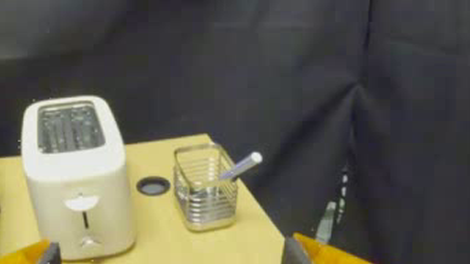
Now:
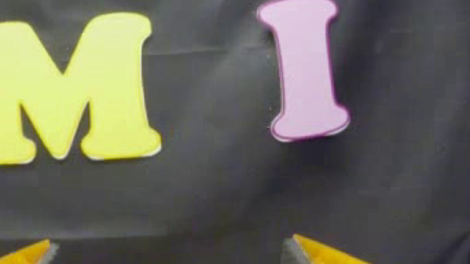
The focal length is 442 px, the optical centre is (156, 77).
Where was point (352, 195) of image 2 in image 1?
[222, 27]
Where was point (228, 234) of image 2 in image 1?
[89, 57]
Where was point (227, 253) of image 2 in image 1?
[86, 76]
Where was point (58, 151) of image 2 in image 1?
out of view
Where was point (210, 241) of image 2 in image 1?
[69, 63]
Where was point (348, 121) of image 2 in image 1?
out of view
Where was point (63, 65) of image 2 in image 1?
out of view
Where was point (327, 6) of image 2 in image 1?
out of view
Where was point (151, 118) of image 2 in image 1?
out of view
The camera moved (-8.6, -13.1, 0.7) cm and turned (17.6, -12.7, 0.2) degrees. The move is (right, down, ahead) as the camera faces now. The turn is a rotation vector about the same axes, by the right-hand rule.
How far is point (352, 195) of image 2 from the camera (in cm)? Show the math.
Same point in image 1: (222, 27)
Lens distortion: too large to triangulate
Depth by eye: about 82.8 cm
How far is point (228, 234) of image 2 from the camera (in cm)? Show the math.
Same point in image 1: (89, 57)
Lens distortion: too large to triangulate
Depth by eye: about 81.4 cm
